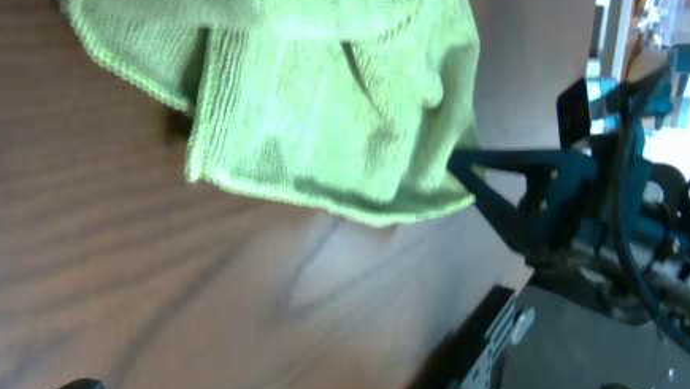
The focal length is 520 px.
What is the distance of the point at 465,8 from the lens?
11.98 inches

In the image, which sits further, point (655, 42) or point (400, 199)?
point (655, 42)

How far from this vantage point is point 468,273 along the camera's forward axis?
0.485m

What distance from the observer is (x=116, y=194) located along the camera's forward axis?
0.162 metres

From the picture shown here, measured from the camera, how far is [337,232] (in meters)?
0.275

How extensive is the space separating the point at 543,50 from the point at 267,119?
0.451m

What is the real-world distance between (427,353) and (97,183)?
0.336 metres

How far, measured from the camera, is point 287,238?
240 mm

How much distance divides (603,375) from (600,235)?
2.925m

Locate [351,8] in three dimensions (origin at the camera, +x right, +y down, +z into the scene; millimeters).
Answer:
(2, -61, 173)

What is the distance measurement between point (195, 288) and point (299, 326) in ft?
0.261

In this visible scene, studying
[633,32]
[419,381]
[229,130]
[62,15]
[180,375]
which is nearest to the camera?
[62,15]

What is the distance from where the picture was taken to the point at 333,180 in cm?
25.1

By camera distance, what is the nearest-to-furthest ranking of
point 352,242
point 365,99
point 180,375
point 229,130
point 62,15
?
point 62,15 < point 229,130 < point 180,375 < point 365,99 < point 352,242

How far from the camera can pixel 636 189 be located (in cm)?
29.1

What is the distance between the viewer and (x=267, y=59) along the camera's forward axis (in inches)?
7.42

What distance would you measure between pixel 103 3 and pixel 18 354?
0.100 metres

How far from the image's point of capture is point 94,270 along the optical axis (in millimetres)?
159

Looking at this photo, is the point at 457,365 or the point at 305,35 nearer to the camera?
the point at 305,35

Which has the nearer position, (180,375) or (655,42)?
(180,375)

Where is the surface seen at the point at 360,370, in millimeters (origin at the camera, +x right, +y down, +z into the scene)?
(10, 114, 328)

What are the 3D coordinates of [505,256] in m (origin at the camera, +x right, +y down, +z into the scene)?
(0.183, 0.071, 0.585)

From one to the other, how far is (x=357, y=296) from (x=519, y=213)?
110 millimetres
